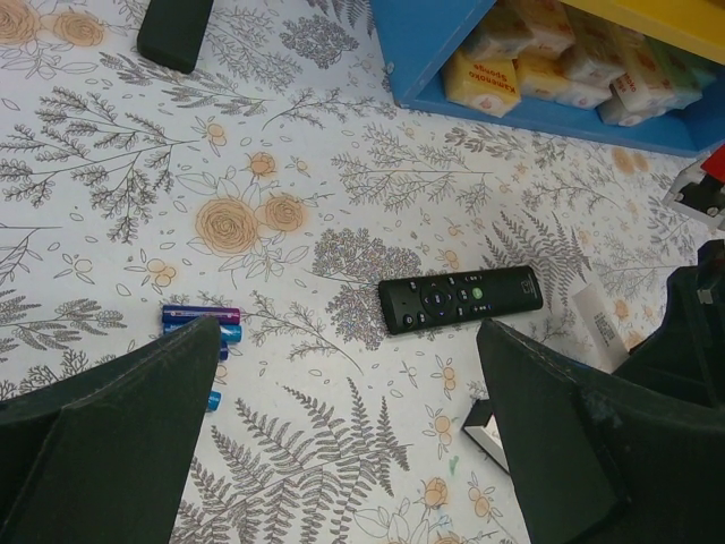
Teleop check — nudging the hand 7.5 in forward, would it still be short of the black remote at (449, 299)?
nope

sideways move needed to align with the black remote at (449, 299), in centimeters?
7.1 cm to the right

